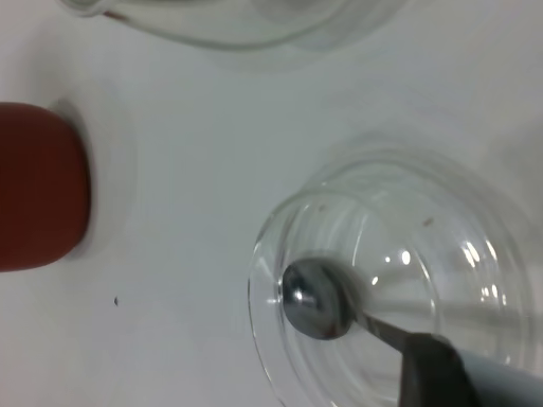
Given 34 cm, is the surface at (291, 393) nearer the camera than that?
yes
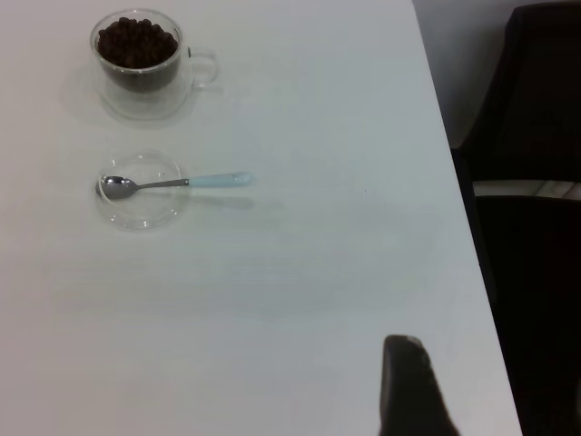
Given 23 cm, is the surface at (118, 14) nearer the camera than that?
no
